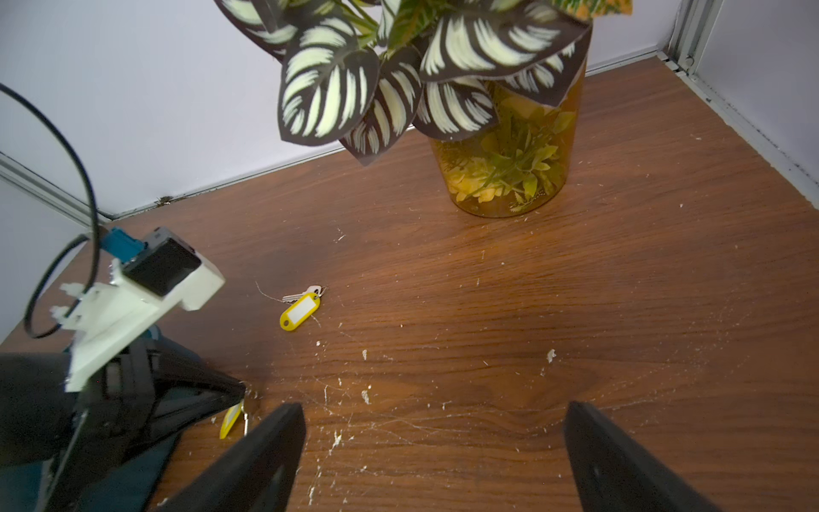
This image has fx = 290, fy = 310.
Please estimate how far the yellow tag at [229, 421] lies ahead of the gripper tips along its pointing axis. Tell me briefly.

Close to 11.5 cm.

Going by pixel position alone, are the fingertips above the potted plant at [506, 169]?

No.

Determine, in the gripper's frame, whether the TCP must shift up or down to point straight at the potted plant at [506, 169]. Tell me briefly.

It's up in the gripper's frame.

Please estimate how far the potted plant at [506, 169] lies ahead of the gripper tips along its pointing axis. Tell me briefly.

Close to 21.6 cm.

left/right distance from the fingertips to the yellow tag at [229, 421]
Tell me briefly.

Should be 19.1 cm to the left.

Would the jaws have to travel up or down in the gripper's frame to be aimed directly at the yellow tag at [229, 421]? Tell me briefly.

The gripper should go down.

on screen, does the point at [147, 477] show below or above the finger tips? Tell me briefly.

In the photo, the point at [147, 477] is below the finger tips.

